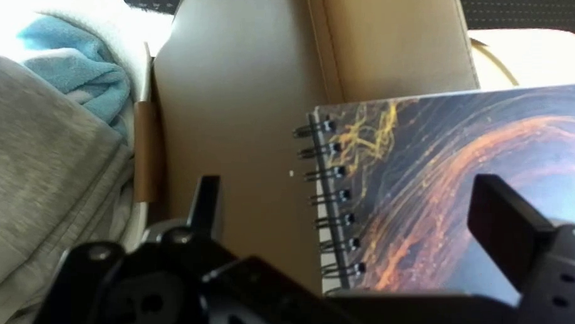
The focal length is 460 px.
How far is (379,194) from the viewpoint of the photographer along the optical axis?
168 millimetres

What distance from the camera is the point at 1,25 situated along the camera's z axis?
538 mm

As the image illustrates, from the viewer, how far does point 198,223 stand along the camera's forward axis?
0.125 m

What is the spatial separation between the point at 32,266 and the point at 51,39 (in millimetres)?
289

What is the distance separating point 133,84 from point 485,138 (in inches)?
20.08

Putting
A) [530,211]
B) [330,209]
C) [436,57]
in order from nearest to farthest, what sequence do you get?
[530,211] → [330,209] → [436,57]

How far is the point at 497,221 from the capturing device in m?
0.147

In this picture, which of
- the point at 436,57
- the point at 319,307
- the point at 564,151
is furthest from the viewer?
the point at 436,57

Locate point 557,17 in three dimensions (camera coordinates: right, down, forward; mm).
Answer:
(838, -451, 1464)

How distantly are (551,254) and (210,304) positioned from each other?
7.8cm

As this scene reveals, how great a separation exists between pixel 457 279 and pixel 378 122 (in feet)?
0.213

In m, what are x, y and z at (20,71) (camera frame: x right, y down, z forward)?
(-0.295, -0.100, 0.491)

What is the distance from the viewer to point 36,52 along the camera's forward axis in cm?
54.3

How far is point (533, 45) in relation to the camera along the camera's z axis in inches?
27.20

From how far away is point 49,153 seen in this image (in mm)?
483

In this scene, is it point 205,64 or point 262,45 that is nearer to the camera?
point 262,45

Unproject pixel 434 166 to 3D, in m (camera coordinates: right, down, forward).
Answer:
(0.056, 0.002, 0.179)

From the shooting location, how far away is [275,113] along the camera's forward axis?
267mm

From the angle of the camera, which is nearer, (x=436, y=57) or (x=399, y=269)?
(x=399, y=269)

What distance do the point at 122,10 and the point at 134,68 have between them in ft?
0.237

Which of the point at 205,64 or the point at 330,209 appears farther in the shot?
the point at 205,64

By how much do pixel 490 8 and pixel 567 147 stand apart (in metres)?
1.294

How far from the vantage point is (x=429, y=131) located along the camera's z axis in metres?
0.180
